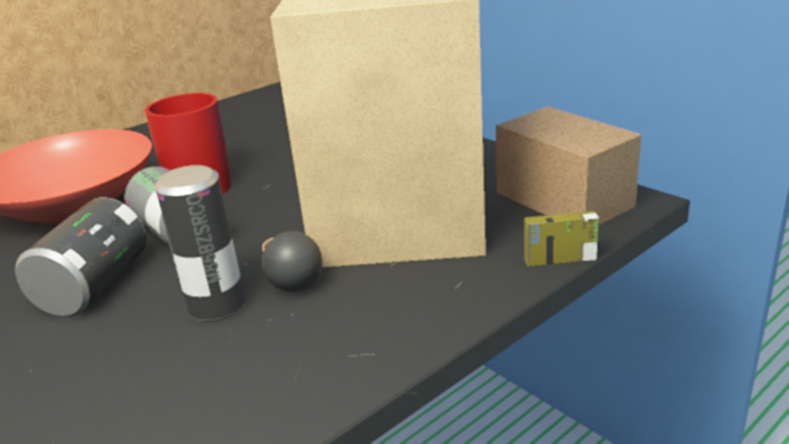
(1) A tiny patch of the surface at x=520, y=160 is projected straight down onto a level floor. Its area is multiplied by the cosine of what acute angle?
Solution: ~90 deg.
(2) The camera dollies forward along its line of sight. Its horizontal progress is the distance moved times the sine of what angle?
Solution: ~62 deg.
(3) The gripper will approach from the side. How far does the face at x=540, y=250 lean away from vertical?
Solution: ~0 deg.
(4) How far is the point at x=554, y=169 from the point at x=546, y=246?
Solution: ~101 mm.
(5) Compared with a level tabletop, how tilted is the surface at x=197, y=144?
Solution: ~89 deg.
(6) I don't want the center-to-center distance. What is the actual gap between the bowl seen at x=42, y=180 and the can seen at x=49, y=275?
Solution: ~49 mm.
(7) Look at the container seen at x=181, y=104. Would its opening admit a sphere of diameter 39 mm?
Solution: Yes.
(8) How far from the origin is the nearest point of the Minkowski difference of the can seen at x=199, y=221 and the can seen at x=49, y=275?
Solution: ~80 mm.
